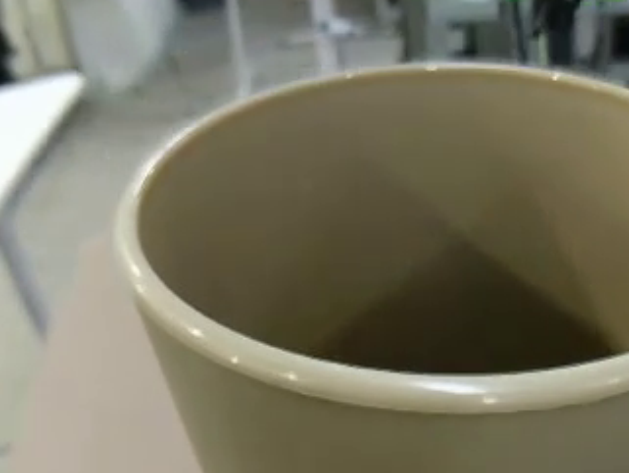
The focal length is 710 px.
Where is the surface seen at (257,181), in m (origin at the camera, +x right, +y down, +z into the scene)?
(-0.009, -0.008, 0.108)

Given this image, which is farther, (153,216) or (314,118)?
(314,118)

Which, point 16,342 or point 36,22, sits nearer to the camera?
point 16,342

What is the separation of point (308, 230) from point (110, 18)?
3739 millimetres

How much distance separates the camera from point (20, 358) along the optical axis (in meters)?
2.01

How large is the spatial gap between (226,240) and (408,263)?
3.6 centimetres

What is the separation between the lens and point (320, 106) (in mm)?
110

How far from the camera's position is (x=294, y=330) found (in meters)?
0.12

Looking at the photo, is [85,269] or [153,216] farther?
[85,269]

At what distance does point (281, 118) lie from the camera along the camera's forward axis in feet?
0.35

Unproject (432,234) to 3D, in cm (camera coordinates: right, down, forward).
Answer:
(2.0, 0.0, 12.3)

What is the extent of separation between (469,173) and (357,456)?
68mm

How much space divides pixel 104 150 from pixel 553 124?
321.2 centimetres

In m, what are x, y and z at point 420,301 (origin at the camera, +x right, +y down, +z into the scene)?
(0.019, 0.012, 0.129)

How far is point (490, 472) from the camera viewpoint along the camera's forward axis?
0.06 m

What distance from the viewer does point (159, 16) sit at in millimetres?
4103

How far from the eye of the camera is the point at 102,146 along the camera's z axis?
10.404 ft

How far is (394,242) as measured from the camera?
0.12 m

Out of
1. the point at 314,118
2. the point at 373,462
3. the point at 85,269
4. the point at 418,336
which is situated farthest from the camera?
the point at 85,269

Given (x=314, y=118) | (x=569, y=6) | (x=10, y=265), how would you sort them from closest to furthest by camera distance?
1. (x=314, y=118)
2. (x=569, y=6)
3. (x=10, y=265)

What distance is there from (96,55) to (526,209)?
3845 millimetres

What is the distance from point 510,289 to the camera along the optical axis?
0.407 feet

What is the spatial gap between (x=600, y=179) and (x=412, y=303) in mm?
41
